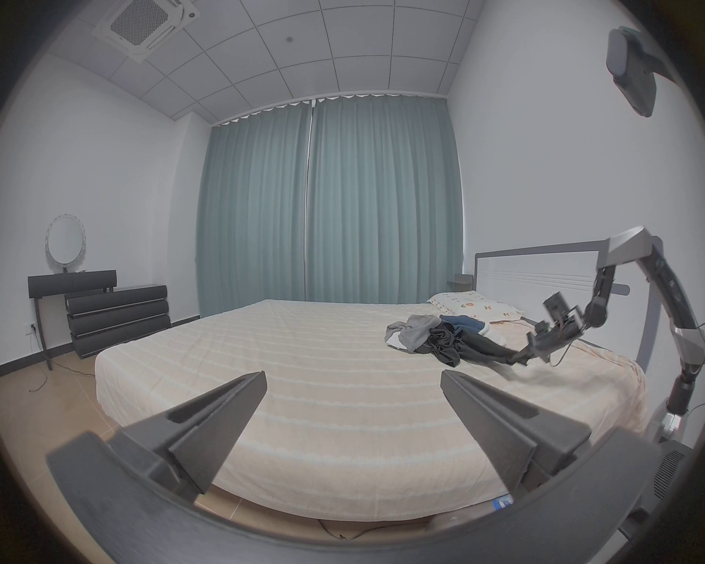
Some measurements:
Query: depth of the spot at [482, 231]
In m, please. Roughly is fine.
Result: 1.4m
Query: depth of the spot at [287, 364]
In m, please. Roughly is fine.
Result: 0.6m
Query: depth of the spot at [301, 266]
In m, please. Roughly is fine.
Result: 2.0m
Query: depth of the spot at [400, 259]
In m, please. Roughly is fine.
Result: 1.9m
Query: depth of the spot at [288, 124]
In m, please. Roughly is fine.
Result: 1.9m
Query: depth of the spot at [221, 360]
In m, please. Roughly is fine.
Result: 0.5m
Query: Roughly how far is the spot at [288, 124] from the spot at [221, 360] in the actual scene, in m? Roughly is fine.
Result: 2.6m
